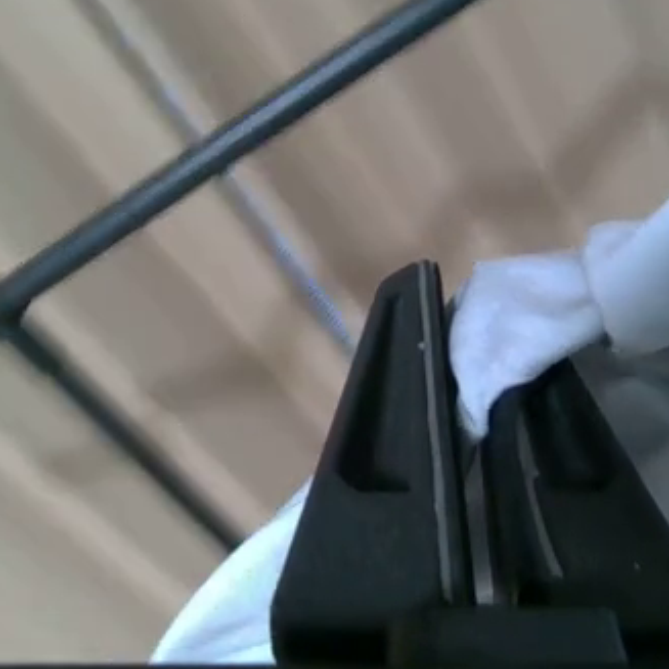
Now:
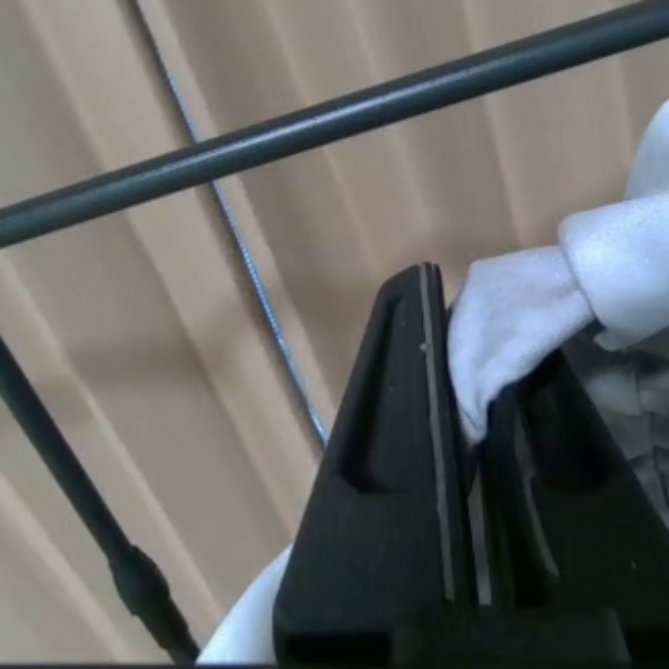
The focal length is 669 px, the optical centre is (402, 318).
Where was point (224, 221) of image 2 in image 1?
[246, 213]
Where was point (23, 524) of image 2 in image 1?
[142, 564]
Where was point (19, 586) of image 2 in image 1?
[154, 624]
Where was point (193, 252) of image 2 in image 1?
[229, 256]
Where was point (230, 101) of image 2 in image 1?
[225, 98]
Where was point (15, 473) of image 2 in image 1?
[121, 516]
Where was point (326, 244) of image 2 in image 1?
[353, 213]
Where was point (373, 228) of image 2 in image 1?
[394, 183]
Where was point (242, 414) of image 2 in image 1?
[317, 403]
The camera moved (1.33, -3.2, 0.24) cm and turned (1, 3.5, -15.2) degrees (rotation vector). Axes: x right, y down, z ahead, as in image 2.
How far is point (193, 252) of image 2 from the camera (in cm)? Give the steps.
Match in image 1: (229, 256)
Lens distortion: small
With the camera's turn undone = (229, 256) rotated by (-1, -3.5, 15.2) degrees = (207, 217)
Disparity in y = 217 - 252 = -35 px
Pixels from centre = 217 - 318 = -101 px
Depth = (focal length · move down - pixels from centre · move ahead) / disparity = (669 · (-3.2) - (-101) · 0.24) / (-35) = (-2140.8 - (-24.24)) / (-35) = -2116.56 / (-35) = 60.5 cm
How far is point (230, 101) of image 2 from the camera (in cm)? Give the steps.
Match in image 1: (225, 98)
Lens distortion: small
With the camera's turn undone = (225, 98) rotated by (-1, -3.5, 15.2) degrees = (246, 63)
Disparity in y = 63 - 101 = -38 px
Pixels from centre = 63 - 318 = -255 px
Depth = (focal length · move down - pixels from centre · move ahead) / disparity = (669 · (-3.2) - (-255) · 0.24) / (-38) = (-2140.8 - (-61.2)) / (-38) = -2079.6 / (-38) = 54.7 cm
